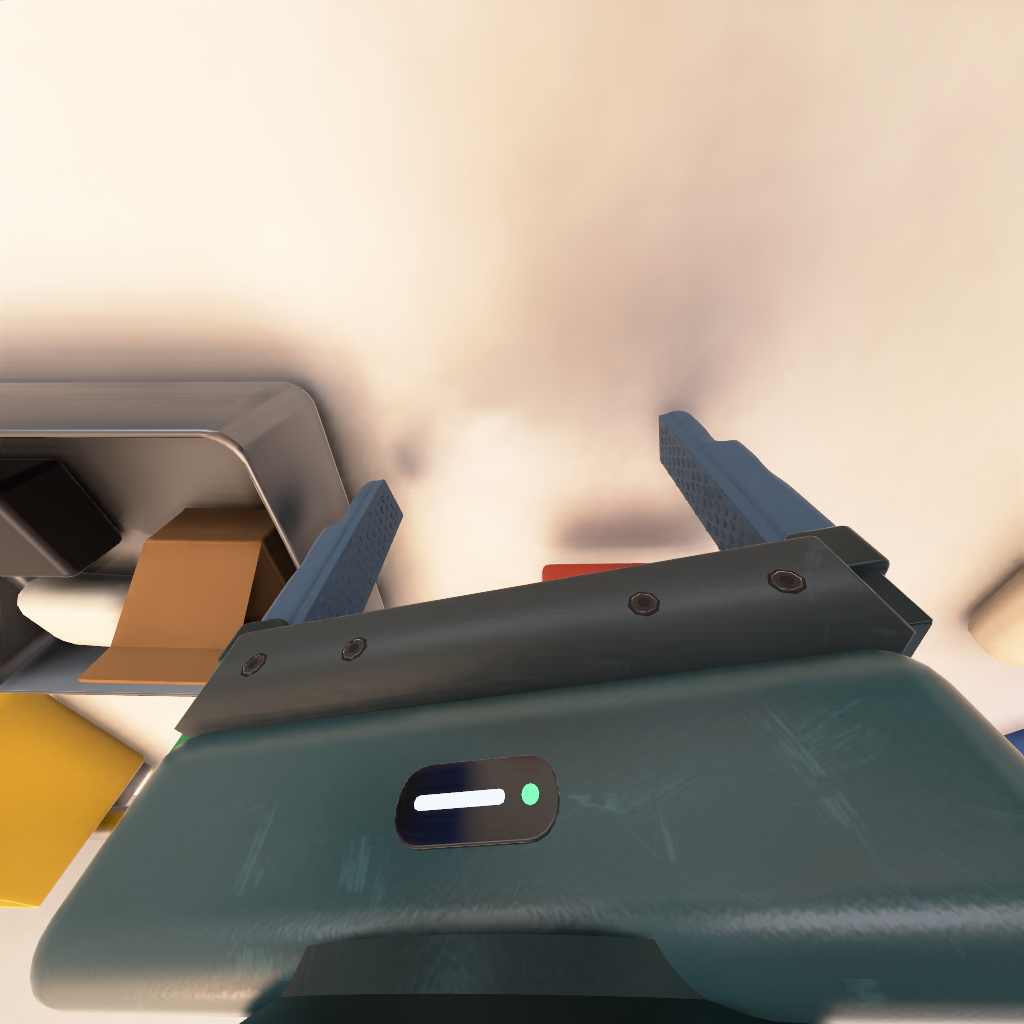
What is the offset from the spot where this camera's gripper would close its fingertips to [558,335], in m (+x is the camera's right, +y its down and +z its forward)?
(0.014, -0.048, -0.015)

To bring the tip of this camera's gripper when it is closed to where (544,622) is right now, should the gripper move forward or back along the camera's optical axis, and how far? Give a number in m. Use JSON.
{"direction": "back", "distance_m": 0.092}

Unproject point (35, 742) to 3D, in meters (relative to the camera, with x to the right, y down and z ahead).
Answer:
(-0.387, 0.187, 0.300)

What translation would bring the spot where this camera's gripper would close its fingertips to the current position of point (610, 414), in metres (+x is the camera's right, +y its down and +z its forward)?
(0.038, -0.023, 0.003)

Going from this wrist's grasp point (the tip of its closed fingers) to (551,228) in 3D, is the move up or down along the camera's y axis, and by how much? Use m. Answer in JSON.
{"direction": "up", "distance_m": 0.073}

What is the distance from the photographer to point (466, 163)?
0.11m

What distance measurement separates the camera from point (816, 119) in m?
0.10

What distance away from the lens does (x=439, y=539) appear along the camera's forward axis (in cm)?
19.8

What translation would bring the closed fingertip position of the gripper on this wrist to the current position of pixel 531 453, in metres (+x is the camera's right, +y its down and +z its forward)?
(0.006, -0.009, 0.014)

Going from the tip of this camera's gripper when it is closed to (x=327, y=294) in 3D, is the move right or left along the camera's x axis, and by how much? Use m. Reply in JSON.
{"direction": "left", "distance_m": 0.068}

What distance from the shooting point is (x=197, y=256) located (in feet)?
0.41

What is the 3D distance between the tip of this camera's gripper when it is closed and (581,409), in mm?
36

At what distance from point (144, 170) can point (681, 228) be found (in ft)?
0.54

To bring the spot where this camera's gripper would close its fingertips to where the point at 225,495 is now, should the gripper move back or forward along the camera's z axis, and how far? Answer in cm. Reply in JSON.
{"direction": "forward", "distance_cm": 2.9}

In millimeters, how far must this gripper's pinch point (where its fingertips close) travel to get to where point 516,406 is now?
26

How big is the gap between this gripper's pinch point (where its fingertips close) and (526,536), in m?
0.05

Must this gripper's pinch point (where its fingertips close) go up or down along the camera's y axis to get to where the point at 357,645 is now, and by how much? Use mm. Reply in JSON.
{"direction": "down", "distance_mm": 41}

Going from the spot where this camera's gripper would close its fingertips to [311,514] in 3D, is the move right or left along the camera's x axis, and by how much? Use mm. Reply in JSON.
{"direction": "left", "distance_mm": 83}

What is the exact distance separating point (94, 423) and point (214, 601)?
3.05 inches

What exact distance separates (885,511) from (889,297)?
4.13 inches
